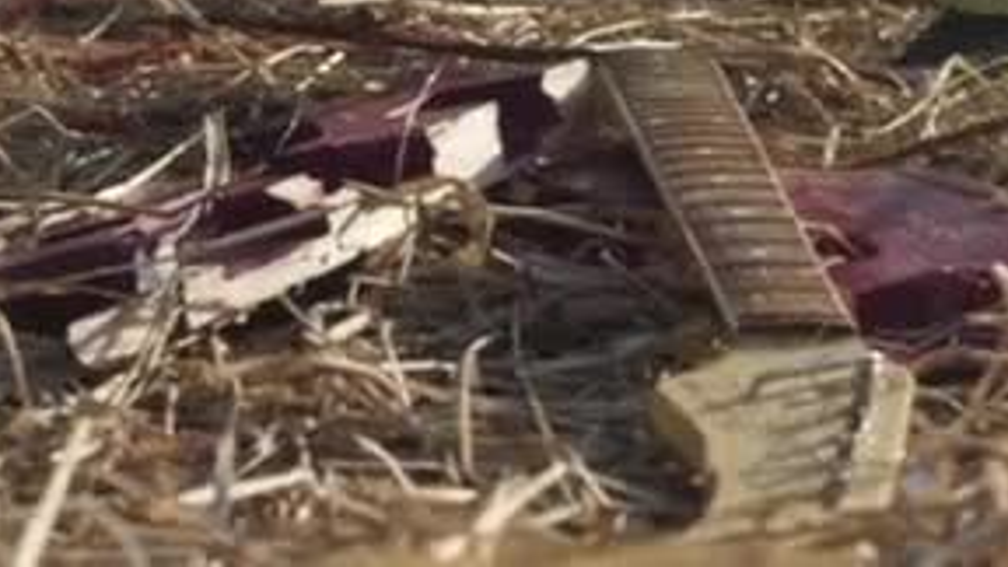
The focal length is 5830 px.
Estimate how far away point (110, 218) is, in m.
4.123
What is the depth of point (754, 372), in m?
3.827
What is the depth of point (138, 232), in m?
4.063
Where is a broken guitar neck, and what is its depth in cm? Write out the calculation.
Position in the image: (775, 320)
Edge pixels: (666, 54), (824, 523)
Apparent size = √((824 - 666)² + (523 - 54)²) = 495 px
Real size ≈ 32.6 cm
Distance = focal length × real size / apparent size = 5830 × 32.6 / 495 = 384.0 cm
